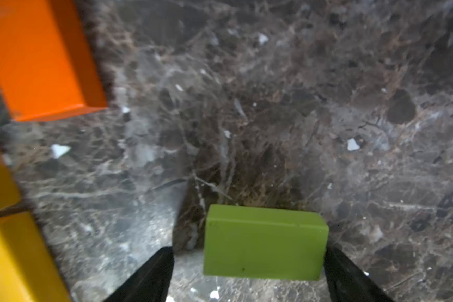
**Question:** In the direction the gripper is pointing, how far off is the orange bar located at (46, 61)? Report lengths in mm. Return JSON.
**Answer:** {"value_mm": 12}

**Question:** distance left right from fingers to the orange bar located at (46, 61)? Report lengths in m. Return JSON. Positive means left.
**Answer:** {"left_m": 0.078}

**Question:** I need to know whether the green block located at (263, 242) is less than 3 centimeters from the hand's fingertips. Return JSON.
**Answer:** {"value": true}

